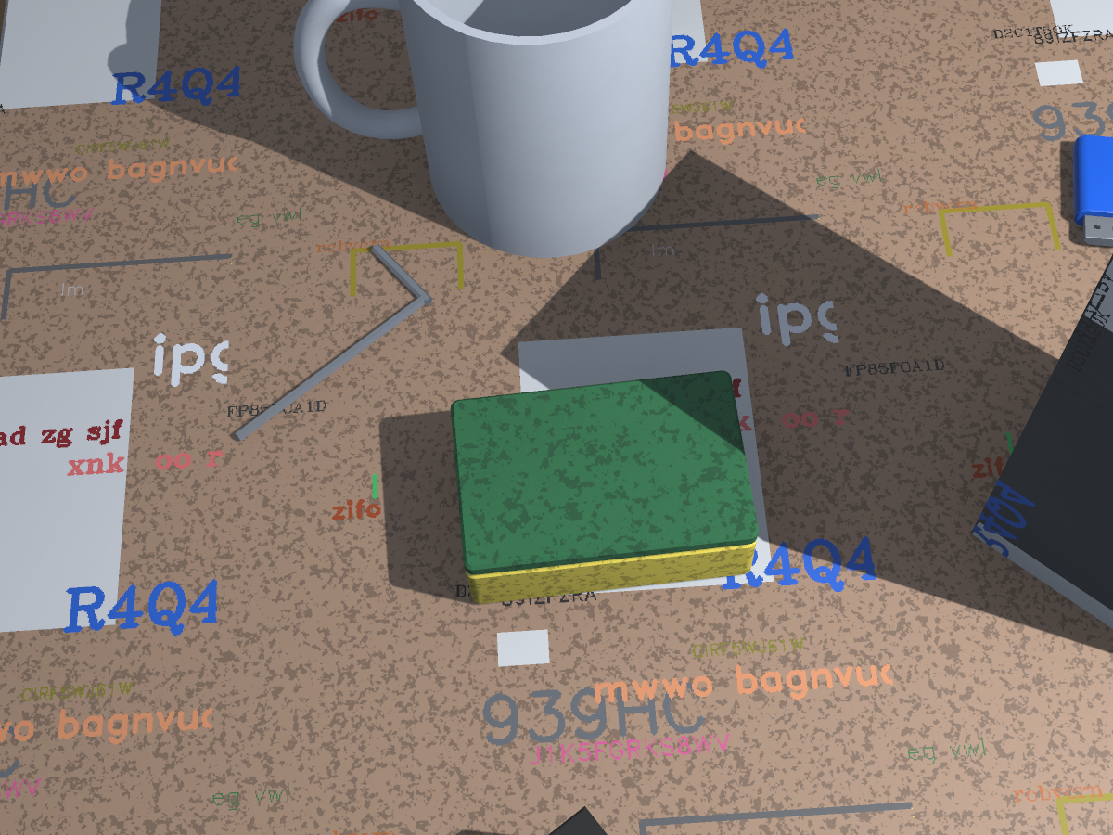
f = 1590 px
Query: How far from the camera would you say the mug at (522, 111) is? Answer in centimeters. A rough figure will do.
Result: In camera coordinates, the mug at (522, 111) has a depth of 48 cm.
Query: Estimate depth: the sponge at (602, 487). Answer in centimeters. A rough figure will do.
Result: The depth at the sponge at (602, 487) is 47 cm.
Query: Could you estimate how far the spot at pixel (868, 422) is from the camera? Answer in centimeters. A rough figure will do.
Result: The z-distance from the camera to the spot at pixel (868, 422) is 51 cm.
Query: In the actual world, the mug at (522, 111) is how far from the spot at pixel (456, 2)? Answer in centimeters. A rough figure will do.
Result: The mug at (522, 111) and the spot at pixel (456, 2) are 8 cm apart.
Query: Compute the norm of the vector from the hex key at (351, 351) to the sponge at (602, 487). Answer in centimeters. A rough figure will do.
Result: The direct distance between the hex key at (351, 351) and the sponge at (602, 487) works out to 11 cm.
